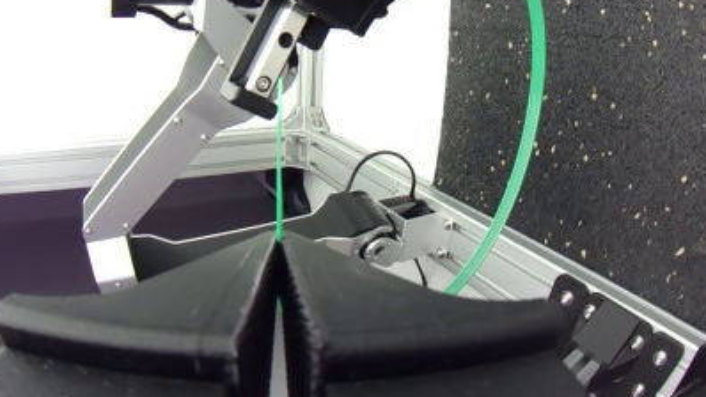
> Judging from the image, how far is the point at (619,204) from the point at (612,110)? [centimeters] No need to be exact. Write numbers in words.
eight centimetres
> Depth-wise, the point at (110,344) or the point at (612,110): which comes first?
the point at (110,344)
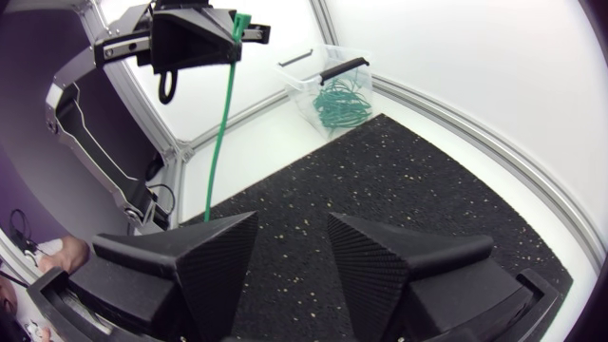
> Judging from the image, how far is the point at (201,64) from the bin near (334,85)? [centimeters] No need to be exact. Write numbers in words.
forty centimetres
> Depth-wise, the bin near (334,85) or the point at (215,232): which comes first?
the point at (215,232)
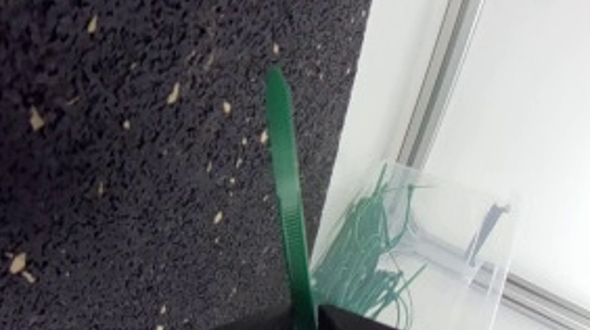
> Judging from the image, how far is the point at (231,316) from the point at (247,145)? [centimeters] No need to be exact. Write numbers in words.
twelve centimetres
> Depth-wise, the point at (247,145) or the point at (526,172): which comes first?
the point at (247,145)
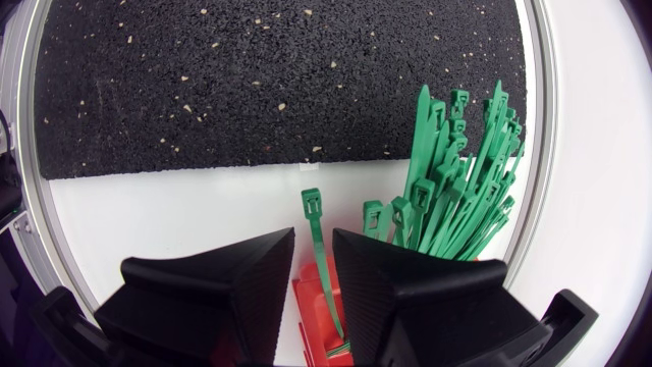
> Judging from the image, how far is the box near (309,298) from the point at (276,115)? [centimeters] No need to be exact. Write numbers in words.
twelve centimetres
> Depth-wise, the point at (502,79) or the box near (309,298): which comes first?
the box near (309,298)
